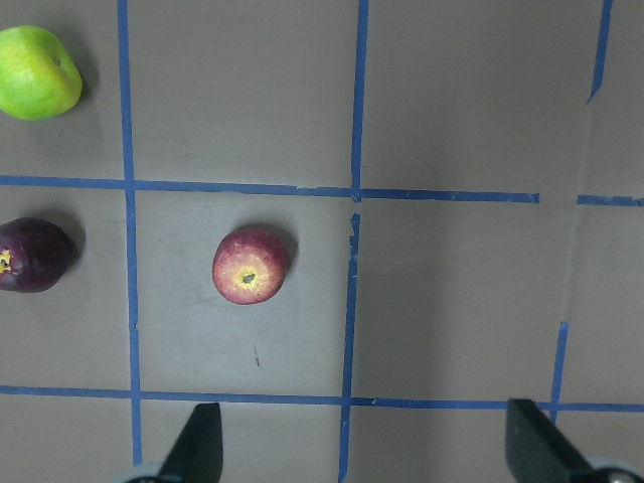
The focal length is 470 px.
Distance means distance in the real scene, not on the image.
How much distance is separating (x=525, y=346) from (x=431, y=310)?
116 millimetres

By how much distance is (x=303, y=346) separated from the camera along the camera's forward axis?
0.526 meters

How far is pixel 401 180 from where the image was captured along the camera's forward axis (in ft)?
1.620

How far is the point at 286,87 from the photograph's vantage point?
477 mm

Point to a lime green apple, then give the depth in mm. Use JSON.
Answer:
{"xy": [38, 71], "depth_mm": 409}

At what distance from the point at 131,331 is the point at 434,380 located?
0.347m

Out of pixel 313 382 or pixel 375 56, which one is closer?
pixel 375 56

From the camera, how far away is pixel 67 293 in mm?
515

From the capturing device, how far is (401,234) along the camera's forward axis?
0.504 meters

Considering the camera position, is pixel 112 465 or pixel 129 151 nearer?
pixel 129 151

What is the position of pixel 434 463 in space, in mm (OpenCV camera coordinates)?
(129, 260, 551)

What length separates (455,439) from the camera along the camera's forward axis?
1.790 feet

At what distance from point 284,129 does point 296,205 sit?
8.0cm

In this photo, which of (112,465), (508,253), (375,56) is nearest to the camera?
(375,56)

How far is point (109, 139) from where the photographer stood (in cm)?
48.7

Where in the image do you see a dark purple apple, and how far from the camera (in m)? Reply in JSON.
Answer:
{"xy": [32, 254], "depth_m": 0.440}

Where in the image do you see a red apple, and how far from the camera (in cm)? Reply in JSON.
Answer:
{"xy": [250, 266], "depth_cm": 44.5}

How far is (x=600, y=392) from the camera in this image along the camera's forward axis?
536 mm

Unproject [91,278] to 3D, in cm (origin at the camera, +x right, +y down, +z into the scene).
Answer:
(-25.6, 3.8, 51.2)

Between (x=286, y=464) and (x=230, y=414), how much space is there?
9.0 centimetres
